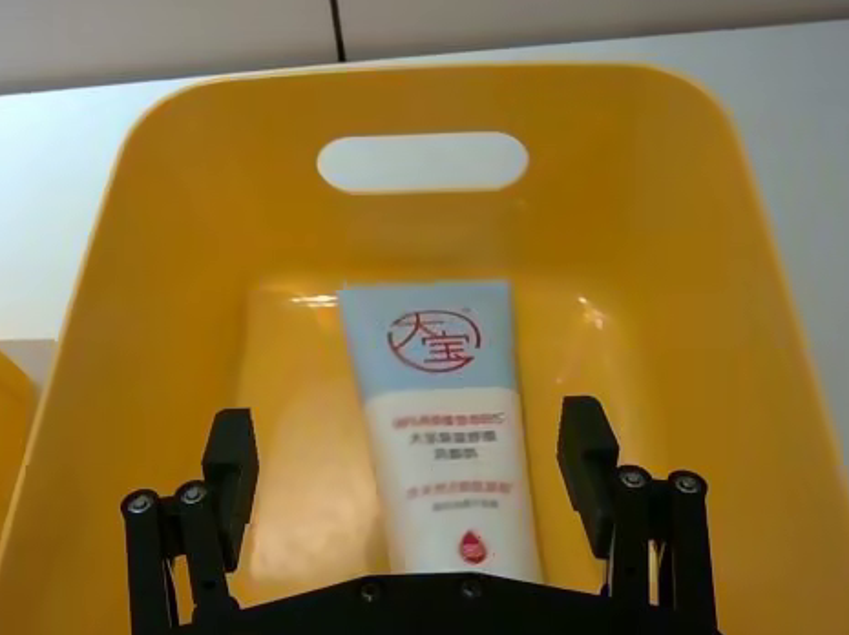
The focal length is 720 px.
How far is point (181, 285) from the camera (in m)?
0.285
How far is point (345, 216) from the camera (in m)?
0.311
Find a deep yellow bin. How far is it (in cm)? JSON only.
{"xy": [628, 238], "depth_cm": 30.4}
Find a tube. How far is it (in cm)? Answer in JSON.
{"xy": [431, 347], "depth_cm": 31.7}
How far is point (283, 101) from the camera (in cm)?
26.0
